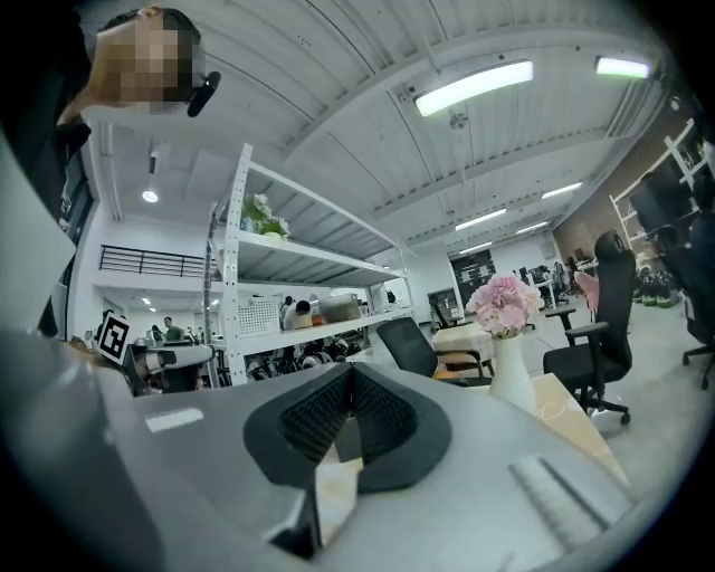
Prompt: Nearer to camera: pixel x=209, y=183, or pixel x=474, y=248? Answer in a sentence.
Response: Pixel x=209, y=183 is closer to the camera.

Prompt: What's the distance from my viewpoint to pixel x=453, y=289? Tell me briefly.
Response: Roughly 4.74 m from the viewpoint.

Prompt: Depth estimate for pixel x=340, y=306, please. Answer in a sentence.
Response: Pixel x=340, y=306 sits about 1.54 m away.

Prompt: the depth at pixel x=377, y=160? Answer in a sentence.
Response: It's roughly 1.95 m from the lens.

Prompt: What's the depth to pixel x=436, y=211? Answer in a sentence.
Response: It's about 3.37 m away.

